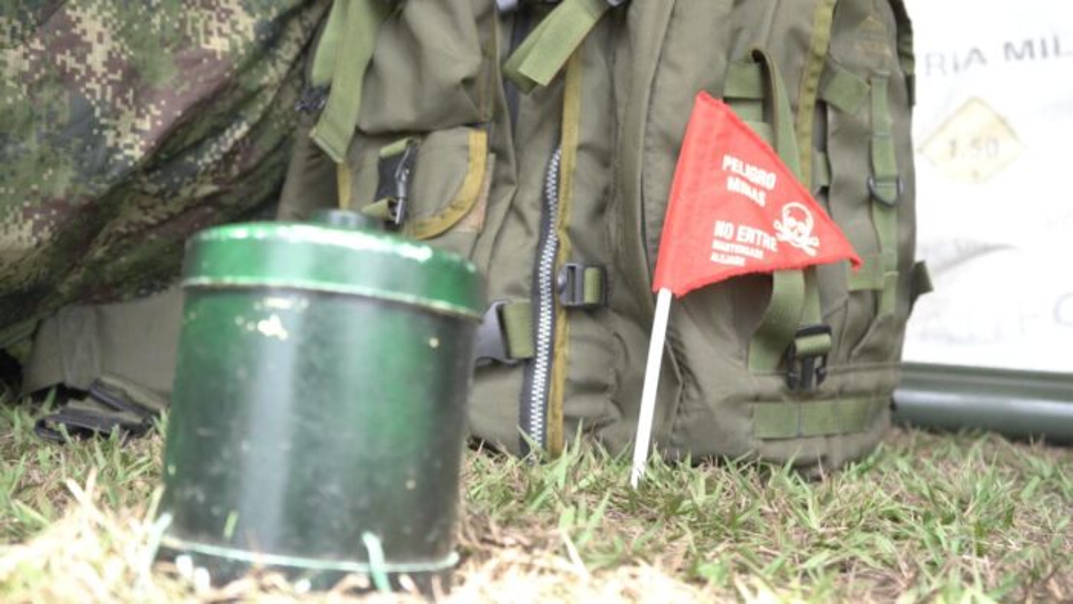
[INFO] the backpack strap at <788, 288> breadth: 3 centimeters
[INFO] the dark green military container at <318, 403> width, estimated: 14 centimeters
[INFO] the black plastic buckle at <397, 183> range from camera: 126 centimeters
[INFO] max dimension of the black plastic buckle at <397, 183>: 6 centimeters
[INFO] the dark green military container at <318, 403> observed depth: 87 centimeters
